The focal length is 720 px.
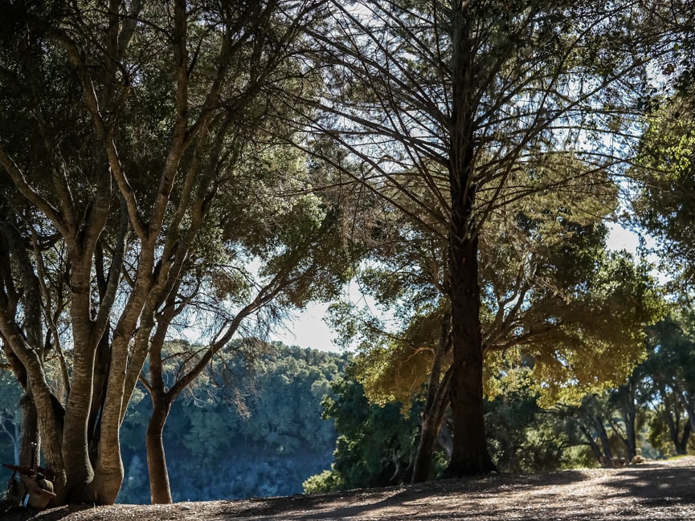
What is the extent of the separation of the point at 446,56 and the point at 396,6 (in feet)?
5.73

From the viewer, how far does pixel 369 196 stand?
1246 cm

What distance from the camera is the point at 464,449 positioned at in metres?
10.5

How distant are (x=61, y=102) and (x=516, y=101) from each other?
6.60 metres

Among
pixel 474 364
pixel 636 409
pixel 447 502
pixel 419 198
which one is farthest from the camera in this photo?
pixel 636 409

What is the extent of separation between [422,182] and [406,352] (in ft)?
21.1

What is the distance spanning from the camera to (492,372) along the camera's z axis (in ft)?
63.9

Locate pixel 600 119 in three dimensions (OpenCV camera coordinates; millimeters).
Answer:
(3526, -1971, 10027)

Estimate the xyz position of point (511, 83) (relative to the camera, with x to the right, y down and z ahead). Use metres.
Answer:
(2.26, -2.43, 9.89)

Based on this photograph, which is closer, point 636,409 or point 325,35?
point 325,35

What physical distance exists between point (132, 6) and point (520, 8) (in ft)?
14.8

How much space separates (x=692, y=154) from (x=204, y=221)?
8.10m

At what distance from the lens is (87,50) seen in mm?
7756

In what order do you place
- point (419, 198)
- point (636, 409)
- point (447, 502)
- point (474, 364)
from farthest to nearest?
point (636, 409), point (419, 198), point (474, 364), point (447, 502)

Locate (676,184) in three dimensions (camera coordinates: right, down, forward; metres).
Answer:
(4.80, -1.12, 10.53)

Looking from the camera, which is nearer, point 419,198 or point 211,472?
point 419,198

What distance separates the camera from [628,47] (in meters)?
8.16

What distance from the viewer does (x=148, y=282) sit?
28.8 feet

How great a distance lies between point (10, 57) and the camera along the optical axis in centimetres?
764

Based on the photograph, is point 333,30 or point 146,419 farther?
point 146,419

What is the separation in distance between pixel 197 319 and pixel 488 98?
728 cm

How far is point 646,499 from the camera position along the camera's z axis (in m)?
6.14

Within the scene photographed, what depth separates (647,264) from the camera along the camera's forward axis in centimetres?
1691
